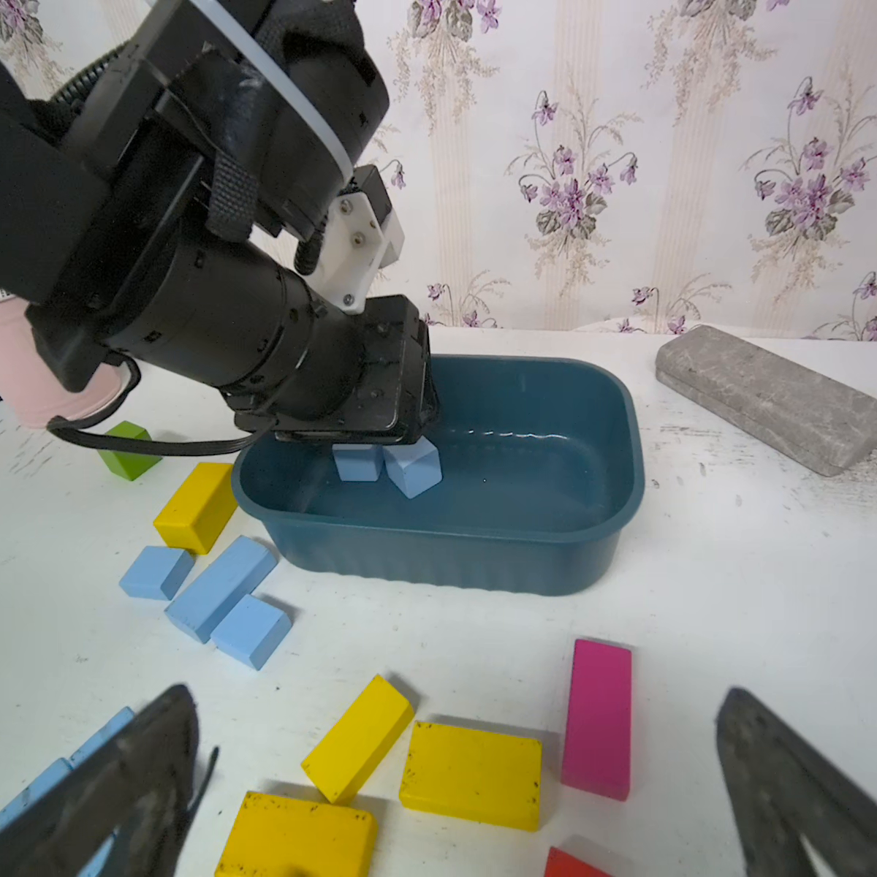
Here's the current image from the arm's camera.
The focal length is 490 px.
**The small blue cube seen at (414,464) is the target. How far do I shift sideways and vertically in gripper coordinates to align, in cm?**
Left: 3.6 centimeters; down: 8.7 centimeters

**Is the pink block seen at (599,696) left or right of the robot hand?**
Right

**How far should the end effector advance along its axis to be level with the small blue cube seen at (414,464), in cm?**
24.5 centimeters

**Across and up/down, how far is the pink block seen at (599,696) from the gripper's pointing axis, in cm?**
Right: 6.6 centimeters; down: 12.4 centimeters

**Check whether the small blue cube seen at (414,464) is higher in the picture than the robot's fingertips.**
Yes

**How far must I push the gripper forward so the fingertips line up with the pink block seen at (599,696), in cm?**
9.9 centimeters

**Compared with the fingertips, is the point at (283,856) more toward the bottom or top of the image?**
Bottom

